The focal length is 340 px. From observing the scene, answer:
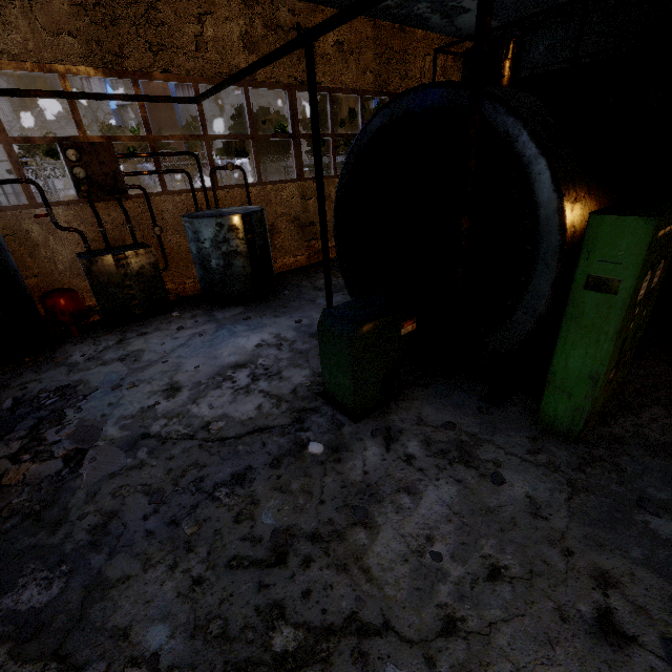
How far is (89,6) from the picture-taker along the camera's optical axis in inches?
258

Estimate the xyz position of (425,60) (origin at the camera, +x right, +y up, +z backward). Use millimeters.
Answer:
(3204, 9837, -11992)

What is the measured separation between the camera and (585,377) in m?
3.47

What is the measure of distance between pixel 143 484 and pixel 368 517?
2.49 metres

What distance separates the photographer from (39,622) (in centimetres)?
257

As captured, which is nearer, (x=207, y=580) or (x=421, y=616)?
(x=421, y=616)

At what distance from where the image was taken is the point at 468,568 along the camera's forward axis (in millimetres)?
2730

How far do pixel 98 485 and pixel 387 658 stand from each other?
3.37 metres

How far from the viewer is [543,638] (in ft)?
7.57

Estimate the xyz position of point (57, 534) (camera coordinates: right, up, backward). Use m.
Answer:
(-2.69, -1.92, -3.24)

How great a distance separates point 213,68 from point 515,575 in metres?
10.9

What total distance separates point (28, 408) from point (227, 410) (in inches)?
124

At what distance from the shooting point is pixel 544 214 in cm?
326

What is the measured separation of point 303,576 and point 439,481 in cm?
159

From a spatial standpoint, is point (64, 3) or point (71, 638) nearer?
point (71, 638)

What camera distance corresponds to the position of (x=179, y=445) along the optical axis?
165 inches

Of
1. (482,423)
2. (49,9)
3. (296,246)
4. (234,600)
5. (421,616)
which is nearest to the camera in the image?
(421,616)

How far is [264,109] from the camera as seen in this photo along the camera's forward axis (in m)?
38.4

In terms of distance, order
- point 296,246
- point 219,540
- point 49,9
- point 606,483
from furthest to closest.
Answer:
point 296,246 > point 49,9 > point 606,483 > point 219,540

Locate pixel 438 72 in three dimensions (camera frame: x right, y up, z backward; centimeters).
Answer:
(382, 982, -1254)

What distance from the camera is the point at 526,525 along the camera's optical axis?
301 cm

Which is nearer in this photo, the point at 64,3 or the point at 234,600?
the point at 234,600

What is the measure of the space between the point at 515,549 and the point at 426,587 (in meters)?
0.84
